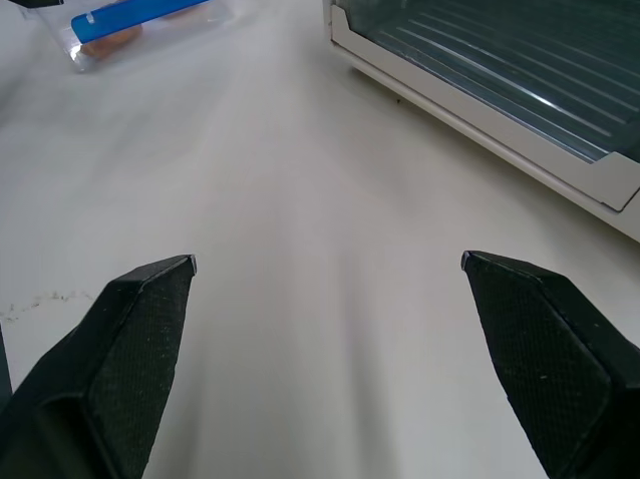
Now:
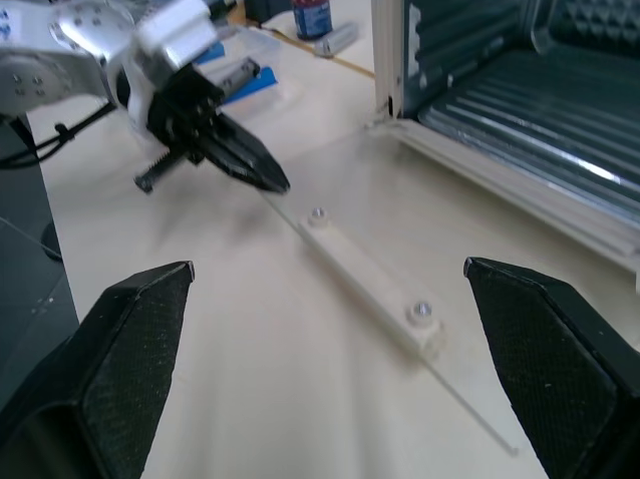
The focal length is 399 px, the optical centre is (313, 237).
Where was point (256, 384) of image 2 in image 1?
hidden
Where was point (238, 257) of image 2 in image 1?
[165, 174]
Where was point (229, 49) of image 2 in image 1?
out of view
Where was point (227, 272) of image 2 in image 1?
[152, 189]
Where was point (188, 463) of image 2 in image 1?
hidden
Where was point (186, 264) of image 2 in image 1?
on the gripper
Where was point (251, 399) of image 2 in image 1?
hidden
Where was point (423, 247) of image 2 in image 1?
[359, 171]
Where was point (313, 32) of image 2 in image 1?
out of view
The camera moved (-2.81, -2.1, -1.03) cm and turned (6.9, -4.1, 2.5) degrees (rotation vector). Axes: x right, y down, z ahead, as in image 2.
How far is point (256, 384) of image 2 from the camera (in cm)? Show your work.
In image 1: hidden, so can't triangulate
Estimated depth ~ 22.7 cm
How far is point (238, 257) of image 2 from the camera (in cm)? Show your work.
In image 1: (165, 174)
Lens distortion: small
Corrected for the turn = (165, 174) rotated by (-6.9, 4.1, -2.5) degrees = (197, 229)
Shift in x = 197 - 238 = -41 px
Pixels from centre = 197 - 313 = -116 px
Depth = (focal length * move right - pixels from centre * move ahead) / shift = (399 * (-2.81) - (-116) * (-1.03)) / (-41) = (-1121.19 - 119.48) / (-41) = -1240.67 / (-41) = 30.3 cm
